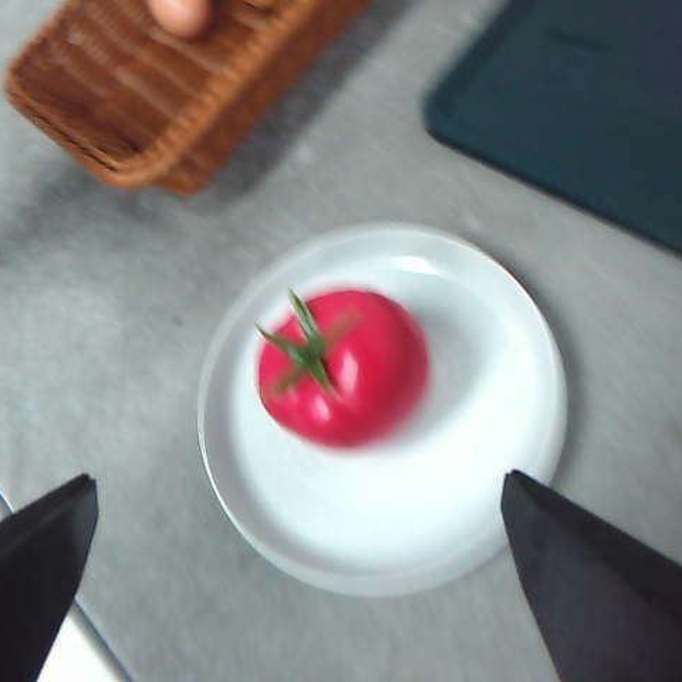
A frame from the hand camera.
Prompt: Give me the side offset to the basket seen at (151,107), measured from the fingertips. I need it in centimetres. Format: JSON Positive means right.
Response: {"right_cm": -11.1}

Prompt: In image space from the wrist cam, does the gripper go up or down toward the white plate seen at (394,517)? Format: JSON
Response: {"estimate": "down"}

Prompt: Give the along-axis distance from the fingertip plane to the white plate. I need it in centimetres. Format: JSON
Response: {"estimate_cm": 15.1}

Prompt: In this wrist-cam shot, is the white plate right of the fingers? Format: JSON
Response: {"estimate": true}

